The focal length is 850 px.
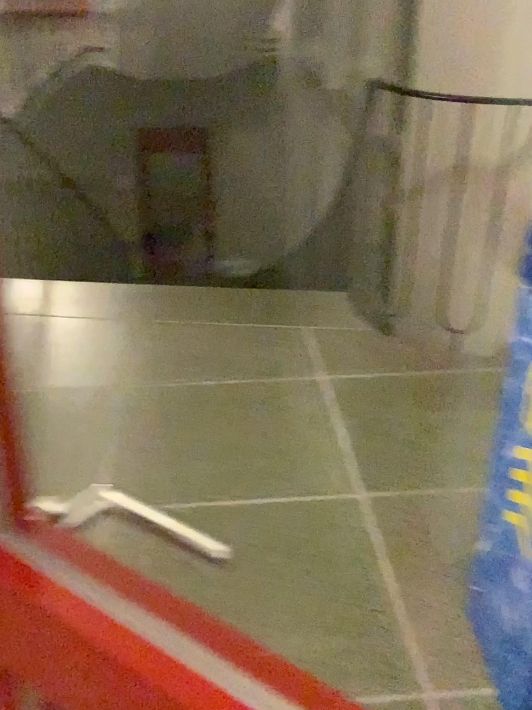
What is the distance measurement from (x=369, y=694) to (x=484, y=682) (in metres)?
0.26

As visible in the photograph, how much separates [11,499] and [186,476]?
6.28ft

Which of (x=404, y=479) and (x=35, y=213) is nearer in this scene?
(x=404, y=479)

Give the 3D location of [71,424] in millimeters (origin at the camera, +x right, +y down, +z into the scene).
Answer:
(-620, 221, 2688)

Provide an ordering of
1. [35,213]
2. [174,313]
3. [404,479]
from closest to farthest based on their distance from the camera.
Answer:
1. [404,479]
2. [174,313]
3. [35,213]

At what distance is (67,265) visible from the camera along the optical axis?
4428 millimetres

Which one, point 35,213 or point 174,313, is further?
point 35,213

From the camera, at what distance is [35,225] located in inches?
173

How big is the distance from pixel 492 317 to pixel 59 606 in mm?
2724

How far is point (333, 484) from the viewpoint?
2.42 m

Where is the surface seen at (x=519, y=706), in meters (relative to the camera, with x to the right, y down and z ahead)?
(0.49, 0.68, 1.64)

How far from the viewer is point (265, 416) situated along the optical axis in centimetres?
276

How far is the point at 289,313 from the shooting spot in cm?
347

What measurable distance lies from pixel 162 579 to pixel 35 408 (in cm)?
92

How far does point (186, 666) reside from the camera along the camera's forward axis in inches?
18.4

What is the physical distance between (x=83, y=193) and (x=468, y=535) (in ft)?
10.6

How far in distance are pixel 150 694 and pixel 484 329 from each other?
2.76m

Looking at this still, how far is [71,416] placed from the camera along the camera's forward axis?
273 cm

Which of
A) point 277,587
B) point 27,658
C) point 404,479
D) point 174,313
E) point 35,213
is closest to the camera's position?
point 27,658

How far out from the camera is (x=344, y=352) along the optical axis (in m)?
3.14

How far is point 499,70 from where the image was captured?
3277 millimetres

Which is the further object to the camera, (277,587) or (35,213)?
(35,213)

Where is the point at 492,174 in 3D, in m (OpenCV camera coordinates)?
(0.89, -0.71, 3.31)
